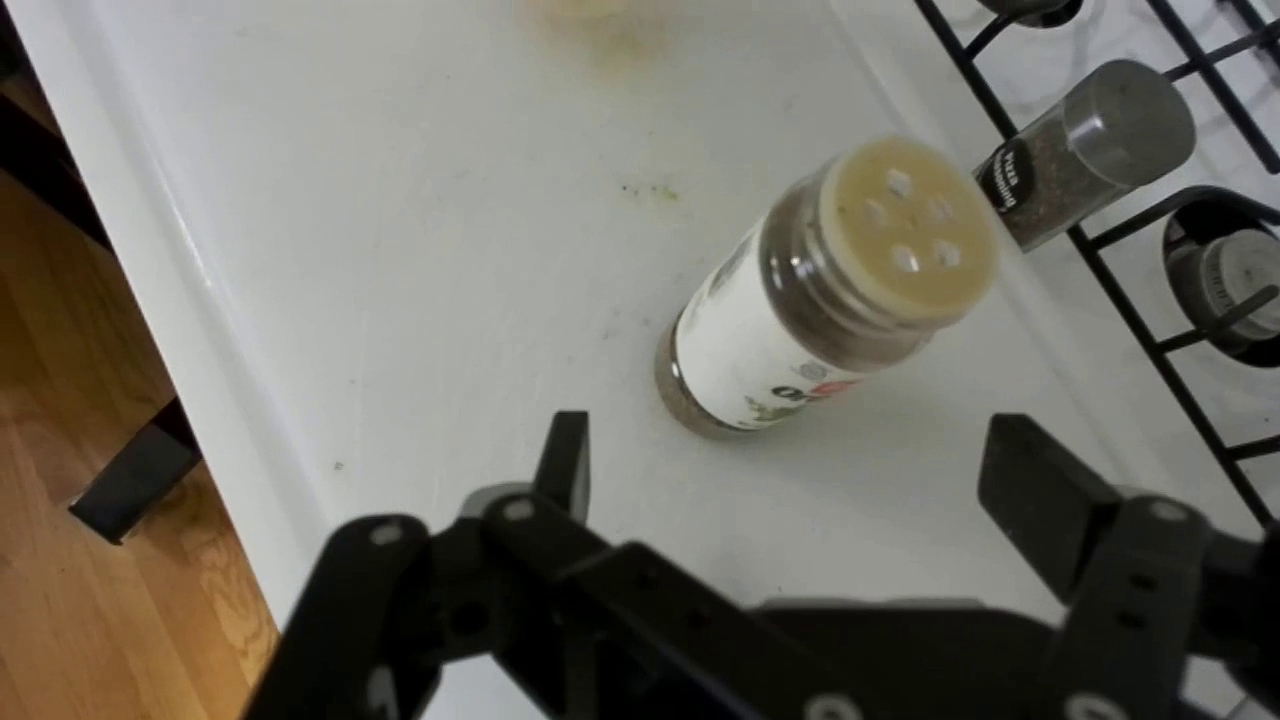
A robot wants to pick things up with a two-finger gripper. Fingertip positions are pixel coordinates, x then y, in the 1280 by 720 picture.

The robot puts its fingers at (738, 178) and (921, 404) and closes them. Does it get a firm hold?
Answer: Yes

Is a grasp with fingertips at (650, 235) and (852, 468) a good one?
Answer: No

